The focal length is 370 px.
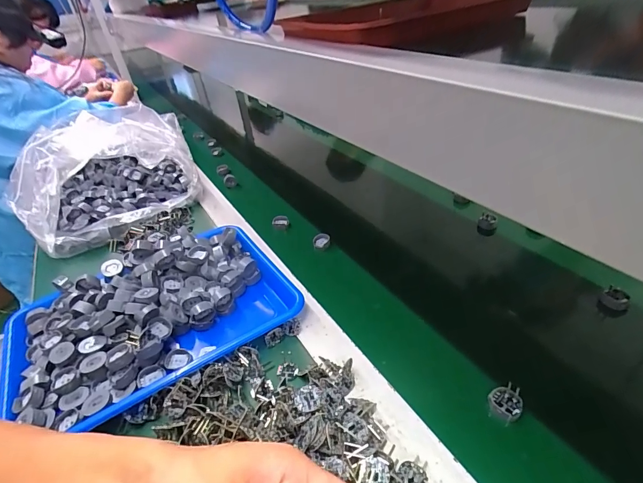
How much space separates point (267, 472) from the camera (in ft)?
0.703

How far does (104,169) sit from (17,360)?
485 millimetres

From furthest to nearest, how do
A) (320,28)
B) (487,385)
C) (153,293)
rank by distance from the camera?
(153,293) → (487,385) → (320,28)

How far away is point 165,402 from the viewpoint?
0.368m

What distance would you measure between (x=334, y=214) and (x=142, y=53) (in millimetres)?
1953

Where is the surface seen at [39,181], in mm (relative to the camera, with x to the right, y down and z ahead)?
(-498, -106, 647)

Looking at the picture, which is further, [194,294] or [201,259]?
[201,259]

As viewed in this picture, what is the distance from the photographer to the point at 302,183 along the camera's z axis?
1.615 m

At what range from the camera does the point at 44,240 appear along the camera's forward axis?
603mm

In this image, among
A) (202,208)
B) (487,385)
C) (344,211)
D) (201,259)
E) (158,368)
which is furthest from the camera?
(344,211)

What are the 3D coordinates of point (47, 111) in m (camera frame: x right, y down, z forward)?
(-0.699, -0.331, 0.936)

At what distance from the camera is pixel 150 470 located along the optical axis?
22.7cm

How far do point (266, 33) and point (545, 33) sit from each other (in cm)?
57.0

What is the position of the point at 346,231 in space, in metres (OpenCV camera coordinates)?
(0.099, -0.040, 1.421)

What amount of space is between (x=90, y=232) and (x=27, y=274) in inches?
28.05

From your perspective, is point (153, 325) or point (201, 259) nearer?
point (153, 325)

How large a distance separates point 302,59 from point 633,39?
0.569 meters

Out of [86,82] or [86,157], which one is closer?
[86,157]

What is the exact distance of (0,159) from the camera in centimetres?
89.7

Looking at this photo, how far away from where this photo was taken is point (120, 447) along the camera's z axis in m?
0.247

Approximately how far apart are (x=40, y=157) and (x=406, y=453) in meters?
0.785

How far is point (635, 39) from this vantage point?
1.801 feet

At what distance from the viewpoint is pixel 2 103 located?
0.887 metres
